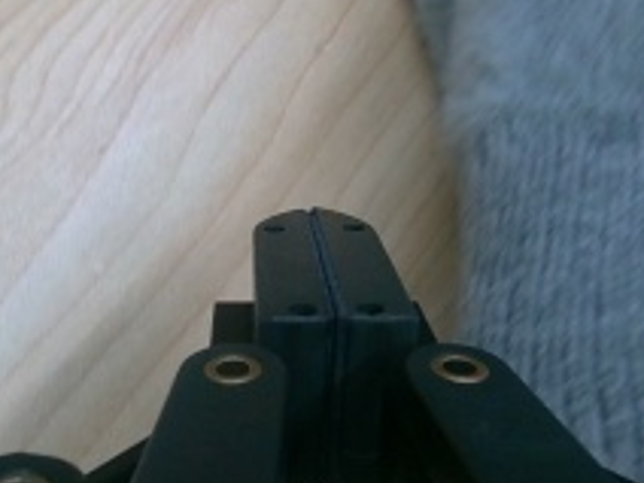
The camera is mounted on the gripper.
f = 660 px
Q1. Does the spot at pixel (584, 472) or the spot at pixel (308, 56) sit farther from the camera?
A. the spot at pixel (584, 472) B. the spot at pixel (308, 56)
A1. B.

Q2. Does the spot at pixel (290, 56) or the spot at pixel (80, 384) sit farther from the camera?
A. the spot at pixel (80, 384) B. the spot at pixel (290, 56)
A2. B.

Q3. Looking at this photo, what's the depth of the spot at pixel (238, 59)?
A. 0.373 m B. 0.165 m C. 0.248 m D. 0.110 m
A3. B.

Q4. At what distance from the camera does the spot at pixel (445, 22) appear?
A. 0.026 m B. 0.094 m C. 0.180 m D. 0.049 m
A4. C.

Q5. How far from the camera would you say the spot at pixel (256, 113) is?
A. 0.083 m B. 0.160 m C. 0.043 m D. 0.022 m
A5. B.

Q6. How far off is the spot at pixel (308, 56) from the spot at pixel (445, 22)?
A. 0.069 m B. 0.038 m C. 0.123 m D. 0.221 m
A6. B.

